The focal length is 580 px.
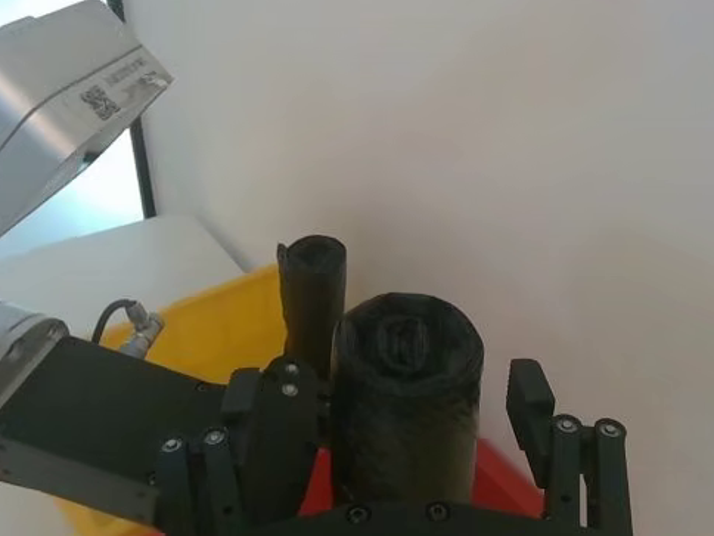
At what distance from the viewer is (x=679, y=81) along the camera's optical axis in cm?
22.3

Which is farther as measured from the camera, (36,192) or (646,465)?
(646,465)

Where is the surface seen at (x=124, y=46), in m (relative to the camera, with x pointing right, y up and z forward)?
(-0.056, 0.053, 0.140)

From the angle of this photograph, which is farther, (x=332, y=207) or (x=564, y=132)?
(x=332, y=207)

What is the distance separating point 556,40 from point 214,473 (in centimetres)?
23.3

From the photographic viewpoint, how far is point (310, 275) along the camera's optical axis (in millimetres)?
381

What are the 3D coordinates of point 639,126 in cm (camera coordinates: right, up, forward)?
(11.9, 5.9, 24.1)

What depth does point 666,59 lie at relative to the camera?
0.225 metres

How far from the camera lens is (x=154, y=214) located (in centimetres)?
93.3

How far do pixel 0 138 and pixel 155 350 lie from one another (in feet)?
1.295

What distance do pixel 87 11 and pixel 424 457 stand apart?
0.445 ft

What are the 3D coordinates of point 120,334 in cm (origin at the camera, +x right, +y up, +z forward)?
(-18.9, -5.3, 46.2)

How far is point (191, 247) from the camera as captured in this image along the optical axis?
687 millimetres

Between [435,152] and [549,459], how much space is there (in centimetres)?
24.2

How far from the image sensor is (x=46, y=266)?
65.4 cm

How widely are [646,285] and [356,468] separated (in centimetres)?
17.4

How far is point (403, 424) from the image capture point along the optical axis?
0.143 m

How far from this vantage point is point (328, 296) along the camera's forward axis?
39.1cm

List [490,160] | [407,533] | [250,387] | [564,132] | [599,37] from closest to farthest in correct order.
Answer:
[407,533] < [250,387] < [599,37] < [564,132] < [490,160]

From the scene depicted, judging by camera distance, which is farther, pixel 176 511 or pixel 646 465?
pixel 646 465

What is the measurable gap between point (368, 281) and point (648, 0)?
28.4 cm

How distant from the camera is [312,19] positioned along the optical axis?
418 millimetres

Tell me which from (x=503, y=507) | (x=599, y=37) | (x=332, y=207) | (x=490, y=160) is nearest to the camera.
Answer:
(x=599, y=37)
